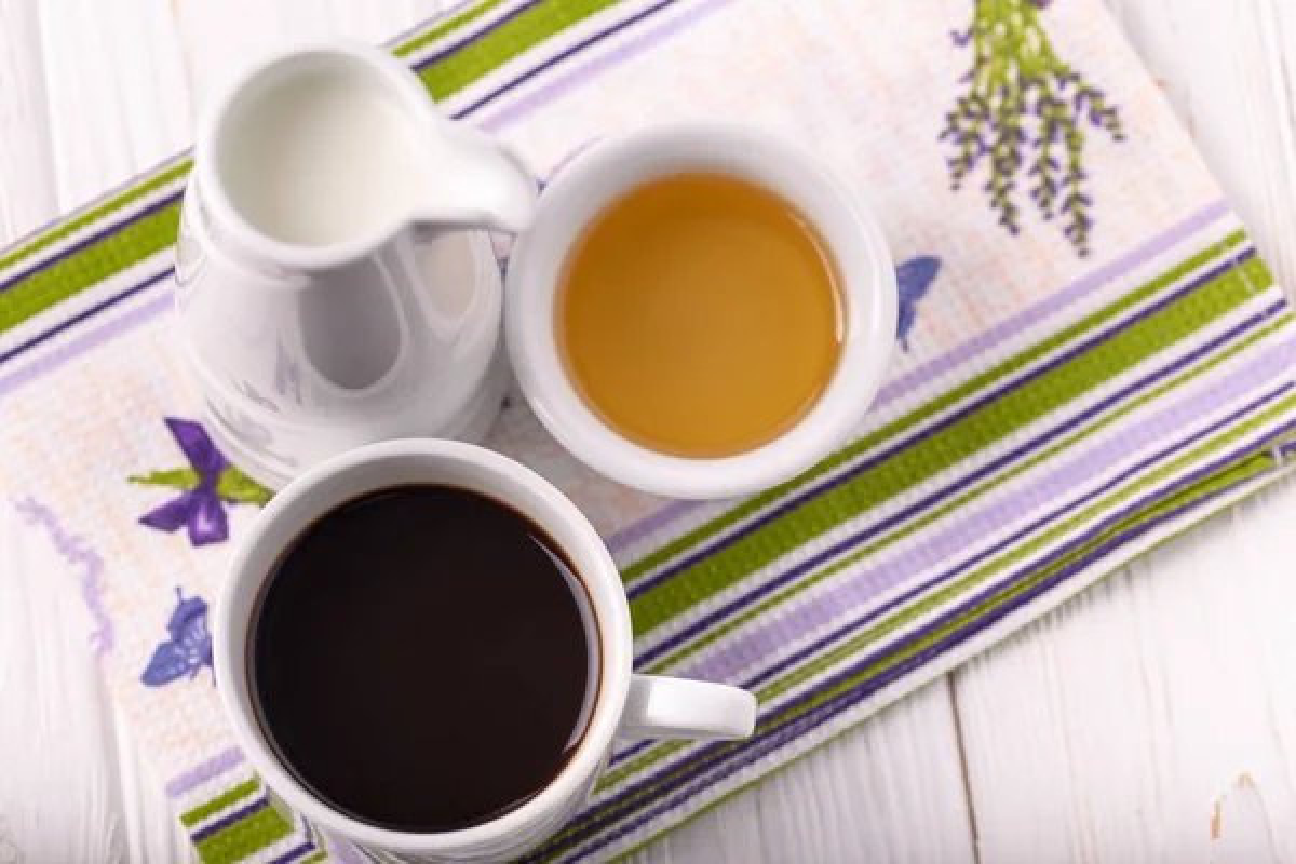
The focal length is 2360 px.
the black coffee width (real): 2.8 inches
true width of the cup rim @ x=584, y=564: 3.3 inches
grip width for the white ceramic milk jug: 3.1 inches
